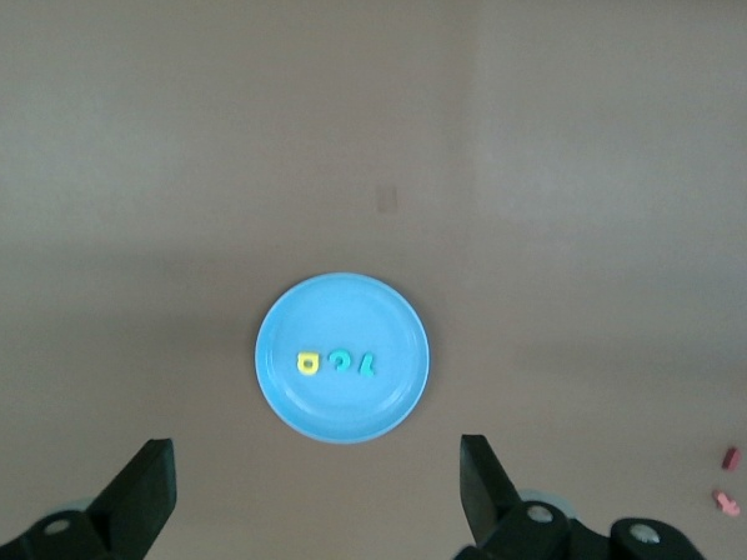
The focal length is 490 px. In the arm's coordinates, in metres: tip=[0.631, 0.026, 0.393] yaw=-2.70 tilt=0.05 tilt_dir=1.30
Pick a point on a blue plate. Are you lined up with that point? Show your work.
Blue plate: at (344, 411)
Spot straight below the gripper: (353, 277)
Gap right in the picture ≈ -0.013 m
Gap up in the picture ≈ -0.163 m
Picture right, in the arm's axes = (cos(yaw), sin(yaw)) = (cos(-2.70), sin(-2.70)) = (-0.904, -0.427)
Picture up, in the arm's axes = (-sin(yaw), cos(yaw)) = (0.427, -0.904)
Move = gap right · picture right + gap up · picture up = -0.013 · (-0.904, -0.427) + (-0.163) · (0.427, -0.904) = (-0.058, 0.153) m
New position = tip + move = (0.631, 0.026) + (-0.058, 0.153) = (0.573, 0.179) m
Length of the move = √((-0.058)² + 0.153²) = 0.164 m
Lined up (within 0.02 m)? 0.164 ≥ 0.02, so no
